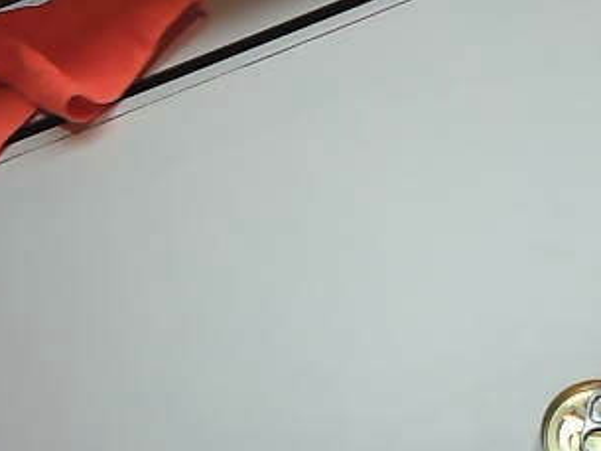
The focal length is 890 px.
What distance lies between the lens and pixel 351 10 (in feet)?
2.104

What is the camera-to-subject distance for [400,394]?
1.504 ft

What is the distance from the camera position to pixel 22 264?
1.912 ft

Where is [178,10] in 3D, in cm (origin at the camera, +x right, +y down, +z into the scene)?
(-8.9, -15.8, 65.8)

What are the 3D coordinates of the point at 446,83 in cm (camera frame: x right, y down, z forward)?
(9.5, -9.3, 57.4)

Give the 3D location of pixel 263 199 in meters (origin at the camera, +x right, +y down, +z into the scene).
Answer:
(-0.023, -0.016, 0.559)

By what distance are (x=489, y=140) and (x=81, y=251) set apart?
0.263 metres

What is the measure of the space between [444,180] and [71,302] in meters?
0.235

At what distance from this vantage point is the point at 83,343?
534 millimetres

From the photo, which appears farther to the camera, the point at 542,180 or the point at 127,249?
the point at 127,249

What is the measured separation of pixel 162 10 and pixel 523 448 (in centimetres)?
41.1

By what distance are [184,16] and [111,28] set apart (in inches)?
2.18

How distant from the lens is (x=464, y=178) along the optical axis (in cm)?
52.6

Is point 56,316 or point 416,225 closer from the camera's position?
point 416,225

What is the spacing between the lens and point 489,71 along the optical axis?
57.0cm

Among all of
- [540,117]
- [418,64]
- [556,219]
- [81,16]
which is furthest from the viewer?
[81,16]

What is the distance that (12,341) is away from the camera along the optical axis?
549 millimetres

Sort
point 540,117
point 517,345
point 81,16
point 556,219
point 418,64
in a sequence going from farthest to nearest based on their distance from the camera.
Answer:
point 81,16, point 418,64, point 540,117, point 556,219, point 517,345

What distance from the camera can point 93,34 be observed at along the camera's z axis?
2.215 ft

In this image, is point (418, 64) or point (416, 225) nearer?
point (416, 225)

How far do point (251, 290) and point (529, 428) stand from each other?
17.7 centimetres

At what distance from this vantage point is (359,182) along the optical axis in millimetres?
547

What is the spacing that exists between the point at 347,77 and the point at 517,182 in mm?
149
